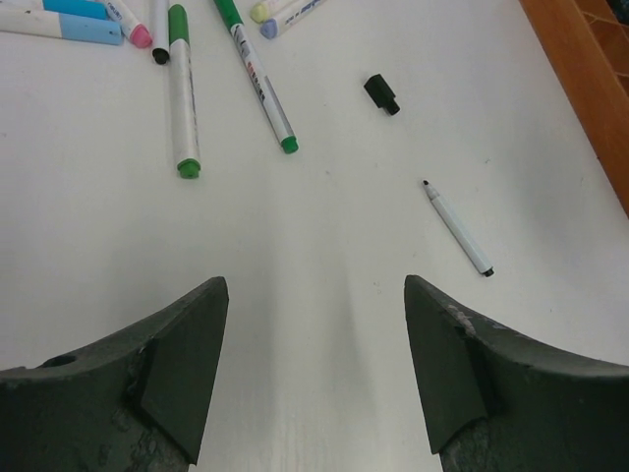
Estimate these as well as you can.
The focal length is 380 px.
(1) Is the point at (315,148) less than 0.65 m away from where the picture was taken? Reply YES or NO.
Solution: YES
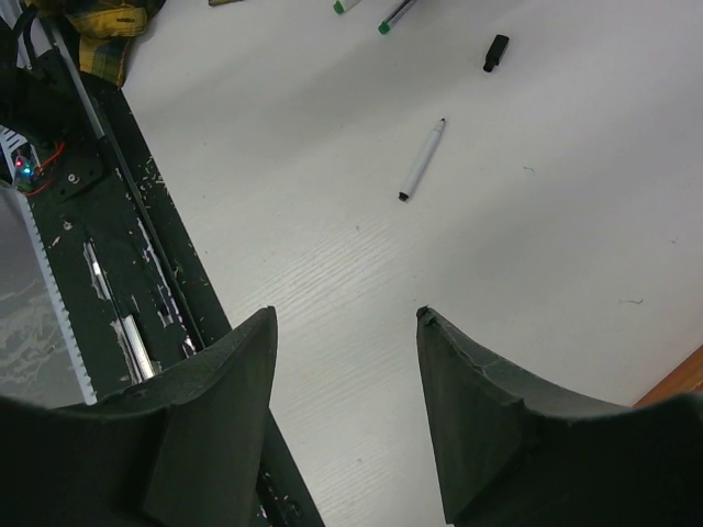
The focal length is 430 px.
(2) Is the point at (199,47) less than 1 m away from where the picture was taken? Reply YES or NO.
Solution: YES
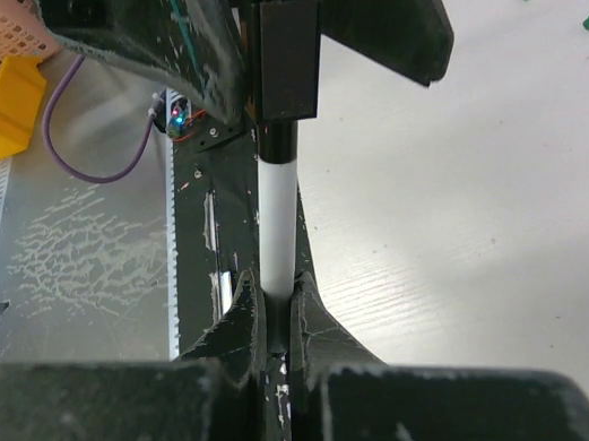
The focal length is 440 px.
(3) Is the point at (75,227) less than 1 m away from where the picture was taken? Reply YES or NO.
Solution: YES
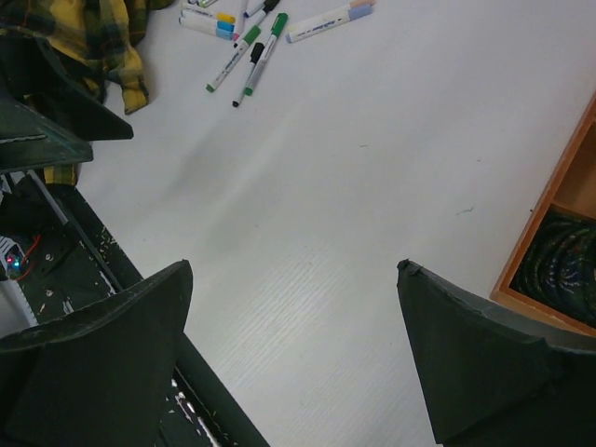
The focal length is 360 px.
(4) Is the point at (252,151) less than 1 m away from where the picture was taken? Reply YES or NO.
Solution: YES
